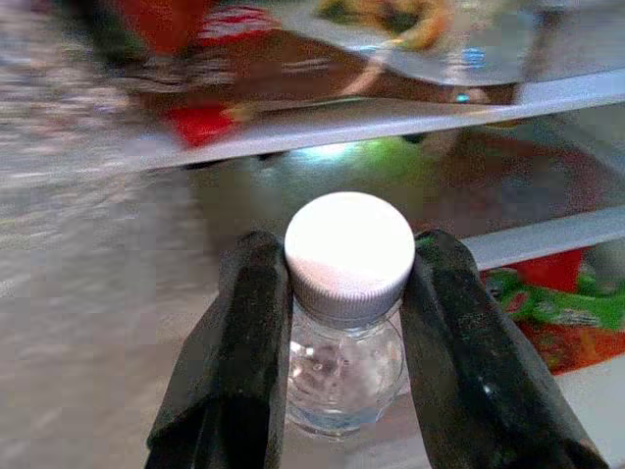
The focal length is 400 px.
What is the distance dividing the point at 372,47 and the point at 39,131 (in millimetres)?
136

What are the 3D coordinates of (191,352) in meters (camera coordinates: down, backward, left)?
(0.019, -0.065, 0.020)

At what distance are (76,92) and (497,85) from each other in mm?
189

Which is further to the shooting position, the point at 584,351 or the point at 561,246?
the point at 584,351

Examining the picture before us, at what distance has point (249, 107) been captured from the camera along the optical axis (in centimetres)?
18.4

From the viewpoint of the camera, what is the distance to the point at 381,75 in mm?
183

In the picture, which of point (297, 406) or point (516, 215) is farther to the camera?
point (516, 215)

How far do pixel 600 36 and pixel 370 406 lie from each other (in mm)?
232

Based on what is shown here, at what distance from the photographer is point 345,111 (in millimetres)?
220

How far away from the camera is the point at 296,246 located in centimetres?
8.6

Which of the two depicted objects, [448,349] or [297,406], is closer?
[448,349]

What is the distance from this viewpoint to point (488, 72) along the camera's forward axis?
188mm

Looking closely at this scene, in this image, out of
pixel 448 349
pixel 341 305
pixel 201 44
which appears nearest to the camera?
pixel 448 349

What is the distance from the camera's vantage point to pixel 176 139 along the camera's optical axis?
0.18 m

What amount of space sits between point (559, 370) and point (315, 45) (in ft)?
1.62

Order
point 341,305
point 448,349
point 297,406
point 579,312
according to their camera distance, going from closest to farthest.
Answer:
point 448,349 → point 341,305 → point 297,406 → point 579,312

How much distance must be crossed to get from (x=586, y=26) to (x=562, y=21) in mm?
15

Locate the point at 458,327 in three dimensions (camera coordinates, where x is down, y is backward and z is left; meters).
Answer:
(0.015, -0.063, -0.023)

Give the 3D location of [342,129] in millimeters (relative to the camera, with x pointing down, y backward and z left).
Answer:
(-57, -215, -16)

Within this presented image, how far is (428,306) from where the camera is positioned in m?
0.07

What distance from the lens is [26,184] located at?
13.8 centimetres

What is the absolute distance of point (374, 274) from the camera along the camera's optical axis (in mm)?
82
